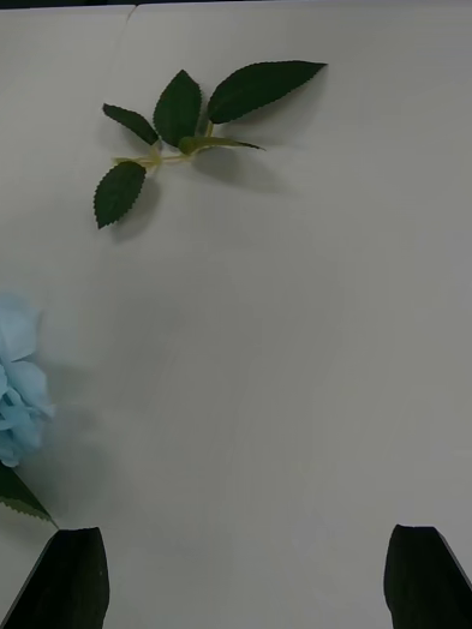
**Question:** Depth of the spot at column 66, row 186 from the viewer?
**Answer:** That's 310 millimetres.

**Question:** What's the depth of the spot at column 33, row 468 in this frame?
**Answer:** It's roughly 264 millimetres from the lens.

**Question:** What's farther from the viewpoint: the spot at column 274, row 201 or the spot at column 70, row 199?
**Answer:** The spot at column 70, row 199 is farther.

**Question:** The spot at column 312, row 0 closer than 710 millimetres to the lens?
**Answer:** Yes.

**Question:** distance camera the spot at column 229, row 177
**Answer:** Its depth is about 277 millimetres.

